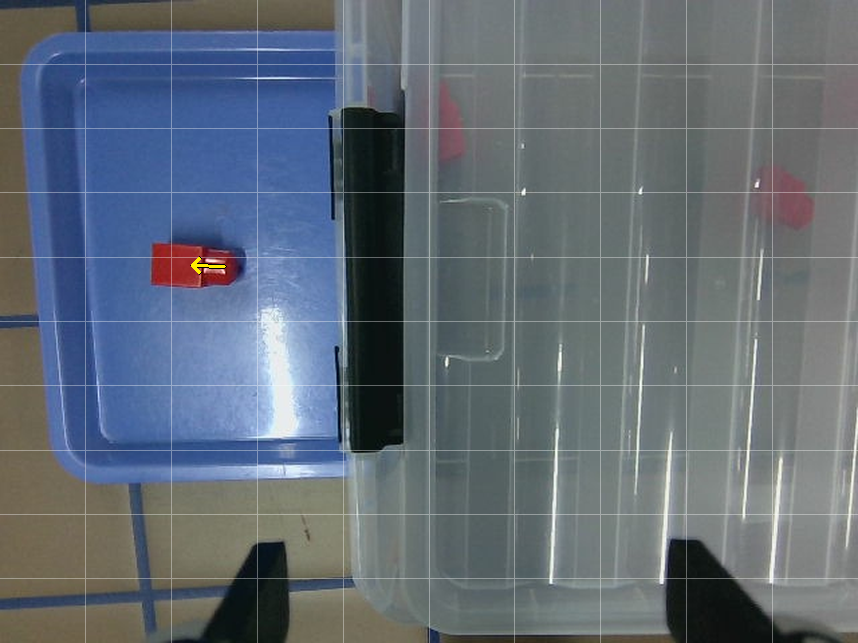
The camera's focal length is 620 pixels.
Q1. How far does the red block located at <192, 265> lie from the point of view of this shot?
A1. 45.5 cm

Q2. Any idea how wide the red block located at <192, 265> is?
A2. 3.0 cm

